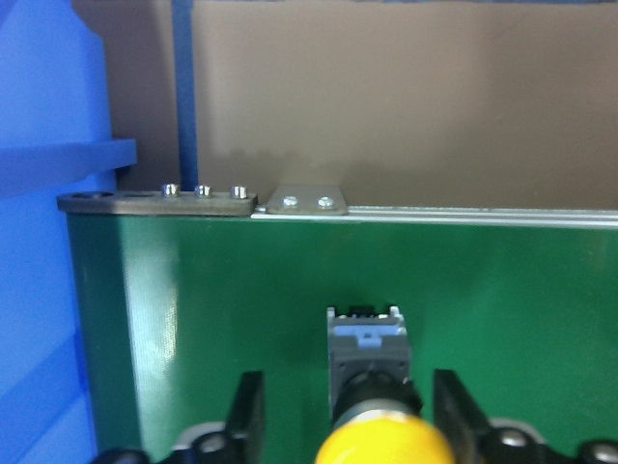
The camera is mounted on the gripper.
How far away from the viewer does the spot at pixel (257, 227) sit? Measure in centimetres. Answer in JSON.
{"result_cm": 18.0}
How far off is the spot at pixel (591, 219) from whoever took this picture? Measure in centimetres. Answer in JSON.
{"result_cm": 18.0}
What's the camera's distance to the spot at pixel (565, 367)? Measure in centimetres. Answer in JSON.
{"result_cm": 19.2}
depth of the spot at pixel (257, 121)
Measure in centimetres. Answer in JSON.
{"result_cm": 24.0}
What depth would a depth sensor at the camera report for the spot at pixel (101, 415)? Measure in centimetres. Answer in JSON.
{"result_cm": 20.2}
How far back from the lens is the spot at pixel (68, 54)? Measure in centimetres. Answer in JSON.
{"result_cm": 18.8}
